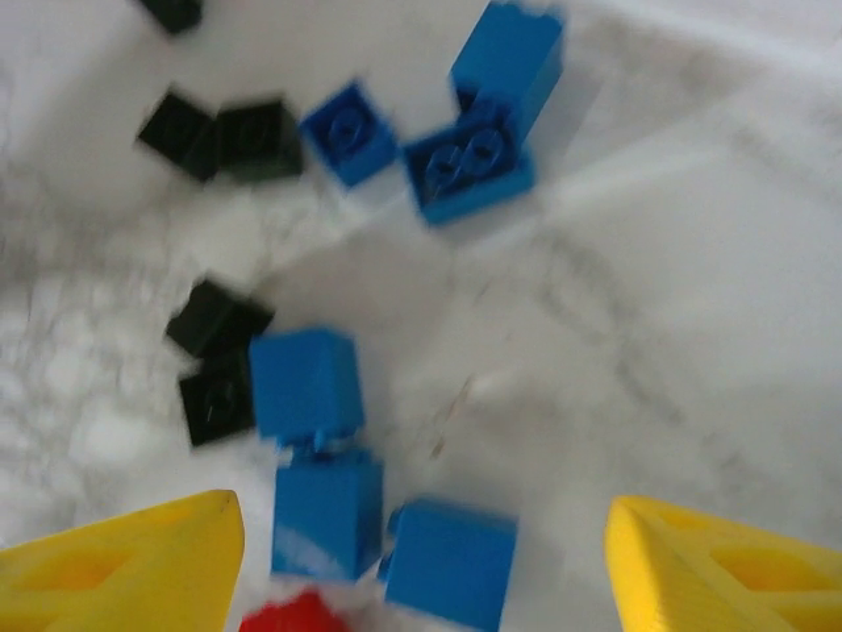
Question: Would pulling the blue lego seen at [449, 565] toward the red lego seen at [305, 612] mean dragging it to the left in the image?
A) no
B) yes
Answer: B

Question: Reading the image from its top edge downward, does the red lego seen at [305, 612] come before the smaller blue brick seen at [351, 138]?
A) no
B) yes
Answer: A

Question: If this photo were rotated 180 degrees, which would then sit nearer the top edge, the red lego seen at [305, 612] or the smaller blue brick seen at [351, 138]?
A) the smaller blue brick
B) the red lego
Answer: B

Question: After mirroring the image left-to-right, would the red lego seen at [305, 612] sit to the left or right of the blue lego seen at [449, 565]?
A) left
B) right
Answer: B

